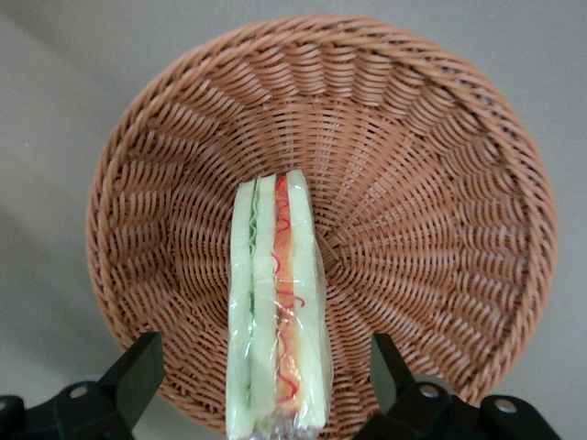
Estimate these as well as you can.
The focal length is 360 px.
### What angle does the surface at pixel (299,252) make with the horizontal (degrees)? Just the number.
42

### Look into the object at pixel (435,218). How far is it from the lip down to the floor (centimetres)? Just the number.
4.2

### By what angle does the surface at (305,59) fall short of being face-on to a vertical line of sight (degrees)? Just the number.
54

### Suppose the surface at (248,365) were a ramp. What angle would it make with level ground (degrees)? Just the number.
47

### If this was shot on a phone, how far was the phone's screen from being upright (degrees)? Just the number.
75

